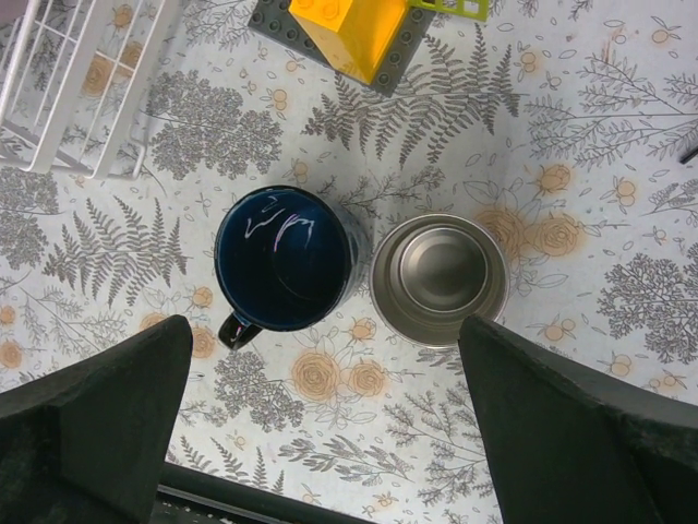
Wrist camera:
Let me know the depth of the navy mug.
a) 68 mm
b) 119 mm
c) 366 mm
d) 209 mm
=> c
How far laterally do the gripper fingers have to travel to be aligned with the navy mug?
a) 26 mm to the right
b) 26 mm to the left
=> b
